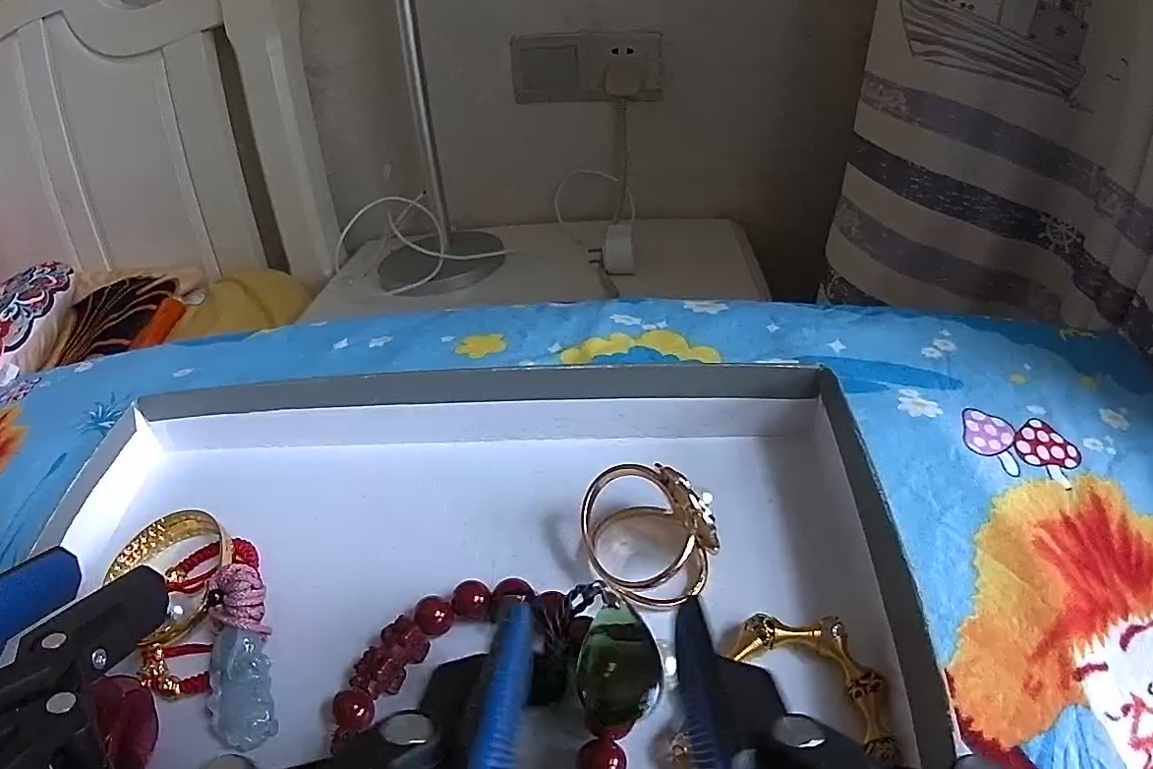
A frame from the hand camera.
Q1. How far is the white tray at x=368, y=508 away from the white nightstand at x=679, y=256 (meters)? Number only.
A1. 0.541

Q2. the depth at the white tray (meters)? Number only.
A2. 0.201

Q3. Report the depth value at the white nightstand. (in meters) Number only.
A3. 0.648

Q4. The green teardrop pendant width (meters)? Number only.
A4. 0.021

